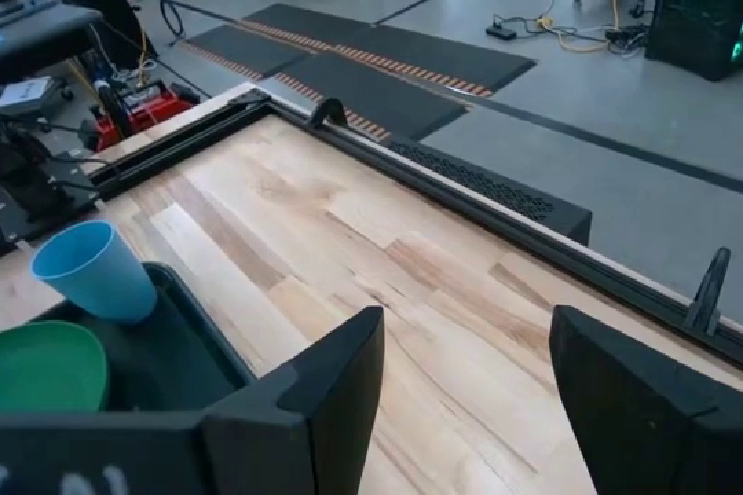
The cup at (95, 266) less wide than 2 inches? No.
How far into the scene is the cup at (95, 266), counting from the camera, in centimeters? 42.5
